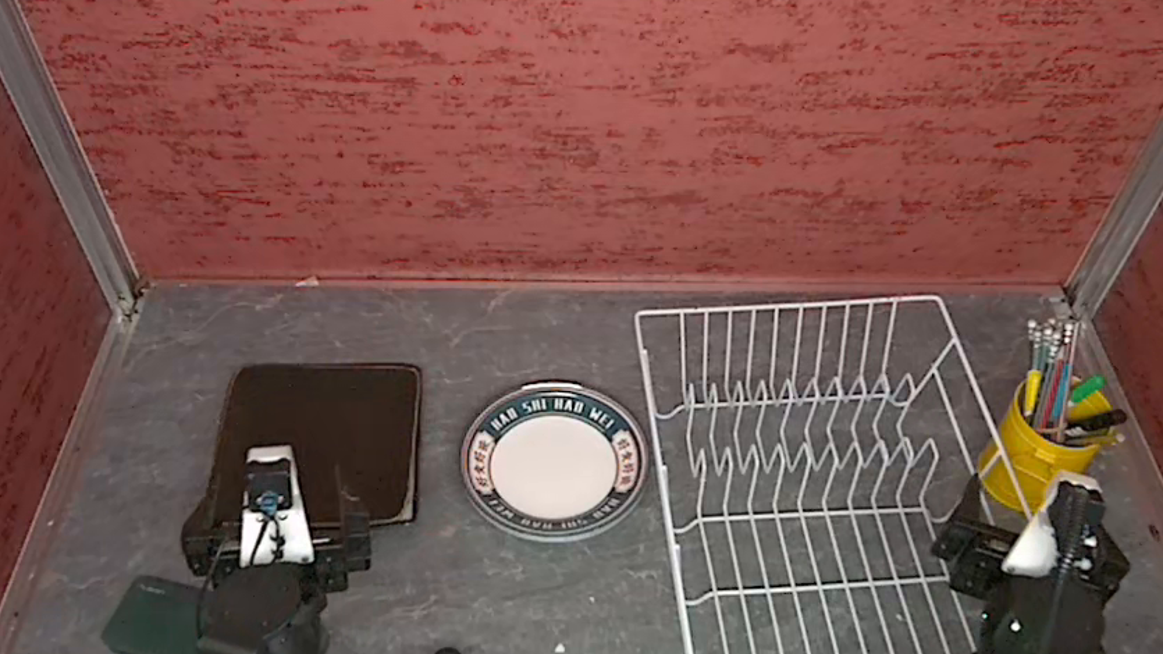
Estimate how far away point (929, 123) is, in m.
1.100
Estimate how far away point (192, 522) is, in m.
0.771
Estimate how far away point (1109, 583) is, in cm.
81.1
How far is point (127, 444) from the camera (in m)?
1.095
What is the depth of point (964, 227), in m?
1.220
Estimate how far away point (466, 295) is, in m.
1.252
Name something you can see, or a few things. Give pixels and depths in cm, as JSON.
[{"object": "white wire dish rack", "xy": [818, 505], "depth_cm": 102.0}, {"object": "green sponge", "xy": [195, 628], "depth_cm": 63.5}, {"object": "pens in cup", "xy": [1064, 405], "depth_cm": 100.5}]
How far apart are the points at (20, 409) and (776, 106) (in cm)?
86.2
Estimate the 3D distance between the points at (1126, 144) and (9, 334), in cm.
122.8
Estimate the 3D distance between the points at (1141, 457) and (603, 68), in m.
0.757
